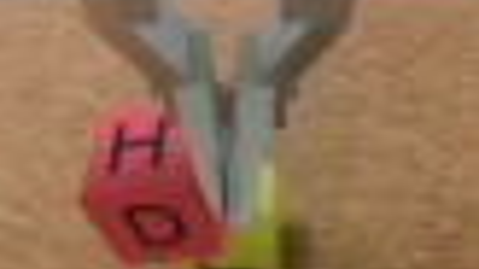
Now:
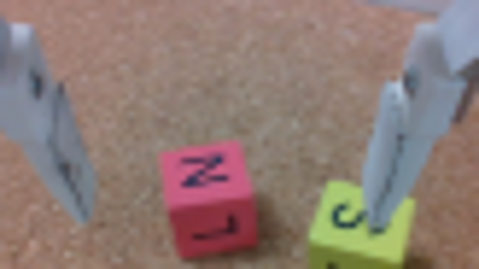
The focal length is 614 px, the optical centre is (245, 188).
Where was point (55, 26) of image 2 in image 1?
out of view
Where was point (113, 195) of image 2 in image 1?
out of view
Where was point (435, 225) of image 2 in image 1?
[302, 187]
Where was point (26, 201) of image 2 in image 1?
out of view
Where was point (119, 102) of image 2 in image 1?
out of view
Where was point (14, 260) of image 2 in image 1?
out of view
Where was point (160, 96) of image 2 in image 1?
out of view
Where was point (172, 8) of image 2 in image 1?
out of view
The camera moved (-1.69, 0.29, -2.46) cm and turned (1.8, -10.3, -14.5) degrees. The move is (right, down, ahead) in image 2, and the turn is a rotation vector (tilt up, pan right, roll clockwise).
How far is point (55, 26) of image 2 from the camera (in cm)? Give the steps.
In image 1: out of view, so can't triangulate
Depth by eye ~ 39.6 cm
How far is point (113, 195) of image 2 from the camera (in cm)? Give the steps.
In image 1: out of view, so can't triangulate
Depth by eye ~ 29.5 cm
